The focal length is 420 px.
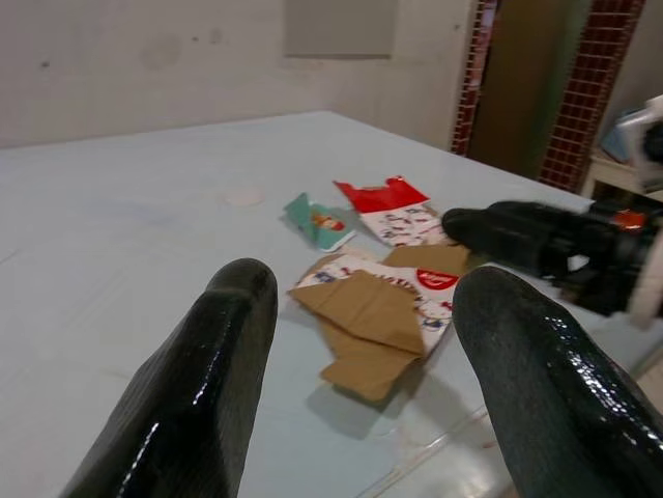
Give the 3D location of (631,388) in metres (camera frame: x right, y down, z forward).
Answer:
(0.043, 0.020, 0.061)

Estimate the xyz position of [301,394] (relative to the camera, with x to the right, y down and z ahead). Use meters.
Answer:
(-0.021, 0.088, 0.258)

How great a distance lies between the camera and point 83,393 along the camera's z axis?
25.5 centimetres

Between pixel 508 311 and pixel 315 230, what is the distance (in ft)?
1.140

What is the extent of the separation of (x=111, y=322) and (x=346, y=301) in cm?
17.6

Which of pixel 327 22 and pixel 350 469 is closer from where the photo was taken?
pixel 350 469

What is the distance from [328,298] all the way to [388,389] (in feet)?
0.287

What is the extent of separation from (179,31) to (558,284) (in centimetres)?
84.9

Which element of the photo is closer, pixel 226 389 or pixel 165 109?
pixel 226 389

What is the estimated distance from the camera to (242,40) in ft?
2.785

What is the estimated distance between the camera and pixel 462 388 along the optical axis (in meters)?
0.266

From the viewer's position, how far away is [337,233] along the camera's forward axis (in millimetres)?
425

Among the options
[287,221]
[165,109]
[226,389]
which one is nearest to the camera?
[226,389]

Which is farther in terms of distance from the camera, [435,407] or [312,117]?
[312,117]

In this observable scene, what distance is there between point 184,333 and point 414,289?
0.880ft

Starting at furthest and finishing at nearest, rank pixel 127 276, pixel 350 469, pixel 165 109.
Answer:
1. pixel 165 109
2. pixel 127 276
3. pixel 350 469

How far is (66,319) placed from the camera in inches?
12.33

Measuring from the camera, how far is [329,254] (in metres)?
0.379

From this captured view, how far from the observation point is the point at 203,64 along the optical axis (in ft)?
2.761

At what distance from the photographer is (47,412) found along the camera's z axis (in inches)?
9.54

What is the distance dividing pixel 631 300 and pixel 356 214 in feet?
0.983

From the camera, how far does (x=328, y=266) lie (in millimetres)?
359

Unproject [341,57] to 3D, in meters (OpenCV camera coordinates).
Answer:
(0.010, -0.433, 0.942)
